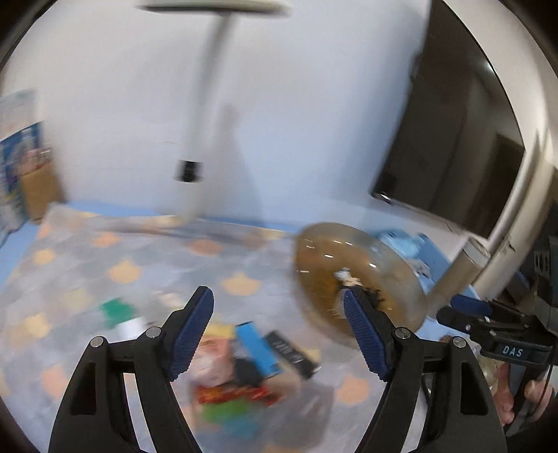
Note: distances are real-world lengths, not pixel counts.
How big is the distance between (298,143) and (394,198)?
9.07 inches

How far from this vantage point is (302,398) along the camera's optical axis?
0.199m

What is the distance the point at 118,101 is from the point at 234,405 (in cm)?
50.2

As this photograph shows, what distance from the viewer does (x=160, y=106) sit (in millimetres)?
296

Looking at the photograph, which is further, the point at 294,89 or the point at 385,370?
the point at 294,89

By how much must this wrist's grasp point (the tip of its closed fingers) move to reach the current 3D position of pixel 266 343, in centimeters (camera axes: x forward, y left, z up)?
(11.4, 1.3, -10.4)

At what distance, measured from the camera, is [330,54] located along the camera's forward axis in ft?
0.961

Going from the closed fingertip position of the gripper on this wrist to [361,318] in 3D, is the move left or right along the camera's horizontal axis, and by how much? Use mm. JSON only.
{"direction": "right", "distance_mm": 39}

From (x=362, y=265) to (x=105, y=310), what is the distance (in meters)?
0.460

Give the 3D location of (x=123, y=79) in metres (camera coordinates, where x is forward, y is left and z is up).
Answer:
(0.238, 0.281, 0.281)

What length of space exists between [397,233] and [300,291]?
15.64 inches

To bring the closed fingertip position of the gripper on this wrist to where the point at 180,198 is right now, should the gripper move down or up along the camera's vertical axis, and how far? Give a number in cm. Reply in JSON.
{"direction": "up", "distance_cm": 9.2}

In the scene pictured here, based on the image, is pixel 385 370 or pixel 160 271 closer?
pixel 385 370

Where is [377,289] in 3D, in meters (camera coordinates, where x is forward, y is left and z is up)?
(0.385, -0.202, -0.112)

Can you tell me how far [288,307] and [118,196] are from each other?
41.1 cm

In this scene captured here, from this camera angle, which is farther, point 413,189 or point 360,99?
point 413,189

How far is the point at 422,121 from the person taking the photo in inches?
11.93

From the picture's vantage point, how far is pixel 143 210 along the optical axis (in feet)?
1.303

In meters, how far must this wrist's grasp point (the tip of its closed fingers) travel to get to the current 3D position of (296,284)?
0.236

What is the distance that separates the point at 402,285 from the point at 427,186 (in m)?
0.234

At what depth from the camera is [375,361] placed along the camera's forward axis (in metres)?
0.066

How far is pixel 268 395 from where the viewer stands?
18.5cm

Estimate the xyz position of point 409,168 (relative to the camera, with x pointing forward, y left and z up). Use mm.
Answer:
(363, -270, 131)

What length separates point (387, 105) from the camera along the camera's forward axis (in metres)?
0.370

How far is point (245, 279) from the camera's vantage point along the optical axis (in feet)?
1.112

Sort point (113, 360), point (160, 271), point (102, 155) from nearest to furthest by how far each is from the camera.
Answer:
1. point (113, 360)
2. point (160, 271)
3. point (102, 155)

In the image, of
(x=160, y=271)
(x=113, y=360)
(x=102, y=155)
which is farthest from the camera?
(x=102, y=155)
